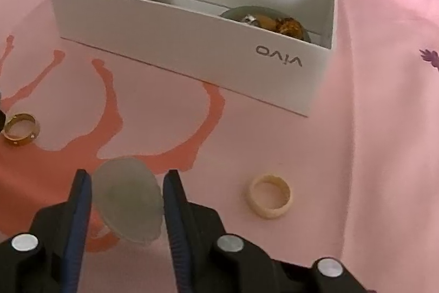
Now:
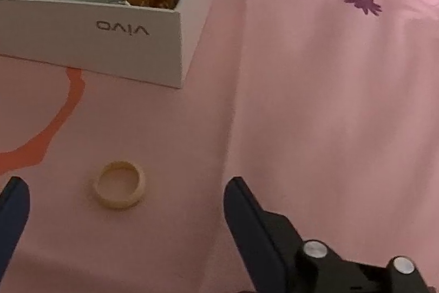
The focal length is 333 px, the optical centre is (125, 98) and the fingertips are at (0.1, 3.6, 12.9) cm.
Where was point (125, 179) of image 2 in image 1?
[273, 192]
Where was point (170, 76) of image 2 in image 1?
[301, 104]
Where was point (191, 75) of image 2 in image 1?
[315, 106]
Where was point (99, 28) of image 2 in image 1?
[258, 52]
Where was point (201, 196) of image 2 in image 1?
[334, 212]
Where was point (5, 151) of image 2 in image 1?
[149, 154]
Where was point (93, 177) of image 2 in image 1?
[247, 188]
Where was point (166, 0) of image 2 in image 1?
[297, 36]
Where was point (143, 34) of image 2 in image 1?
[297, 65]
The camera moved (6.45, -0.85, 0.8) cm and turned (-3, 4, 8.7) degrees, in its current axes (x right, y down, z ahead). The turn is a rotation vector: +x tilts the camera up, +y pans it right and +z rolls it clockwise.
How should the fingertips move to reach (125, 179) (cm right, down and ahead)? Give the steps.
In image 1: (273, 192)
Lens distortion: too large to triangulate
Depth: about 13.9 cm
Right of the camera = (x - centre x) * depth / focal length = (125 - 125) * 13.9 / 333 = 0.0 cm
Down from the camera = (y - centre y) * depth / focal length = (179 - 98) * 13.9 / 333 = 3.4 cm
From the fingertips = (right, down, depth) - fingertips = (0.0, 3.4, 13.9) - (0.1, 3.6, 12.9) = (-0.1, -0.2, 1.0) cm
Would closing now pinch that exact spot? maybe
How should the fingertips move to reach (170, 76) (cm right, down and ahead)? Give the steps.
In image 1: (301, 104)
Lens distortion: too large to triangulate
Depth: about 16.3 cm
Right of the camera = (x - centre x) * depth / focal length = (170 - 125) * 16.3 / 333 = 2.2 cm
Down from the camera = (y - centre y) * depth / focal length = (76 - 98) * 16.3 / 333 = -1.1 cm
From the fingertips = (right, down, depth) - fingertips = (2.2, -1.1, 16.3) - (0.1, 3.6, 12.9) = (2.1, -4.7, 3.4) cm
Would closing now pinch that exact spot? no
